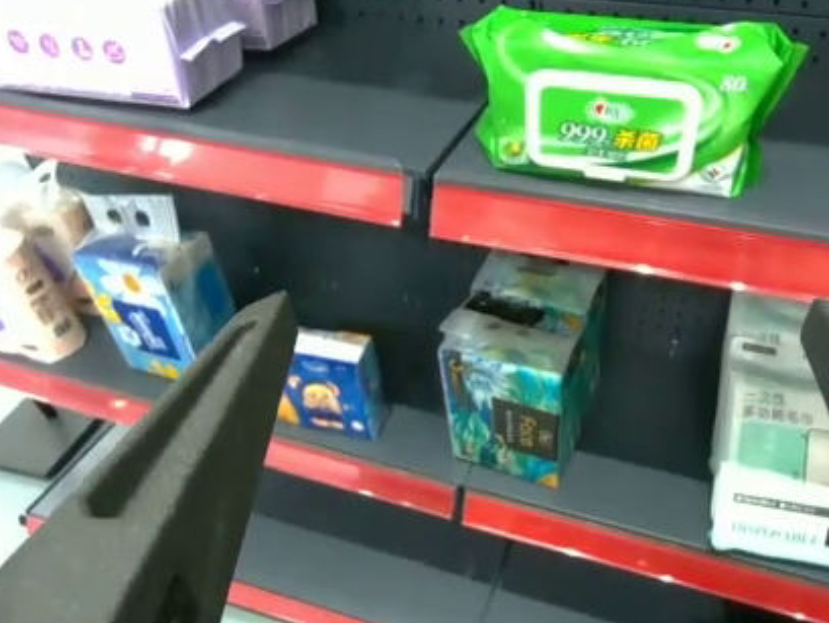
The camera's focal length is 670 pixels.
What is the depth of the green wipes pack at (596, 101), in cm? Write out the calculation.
Physical size ≈ 18.6 cm
Edge pixels: (489, 95), (771, 111)
Apparent size = √((771 - 489)² + (111 - 95)²) = 282 px
Distance from the camera = focal length × physical size / apparent size = 670 × 18.6 / 282 = 44.2 cm
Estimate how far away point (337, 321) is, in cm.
99.9
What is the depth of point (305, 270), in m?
0.962
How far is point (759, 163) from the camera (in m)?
0.479
